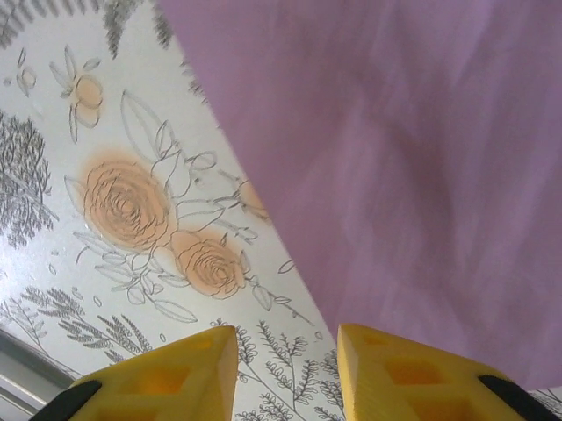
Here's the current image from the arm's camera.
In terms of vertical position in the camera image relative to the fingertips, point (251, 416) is further down.
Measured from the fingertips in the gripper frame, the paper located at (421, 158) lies 4 centimeters to the right, 4 centimeters up and 3 centimeters forward.
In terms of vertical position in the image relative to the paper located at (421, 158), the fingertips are further down.
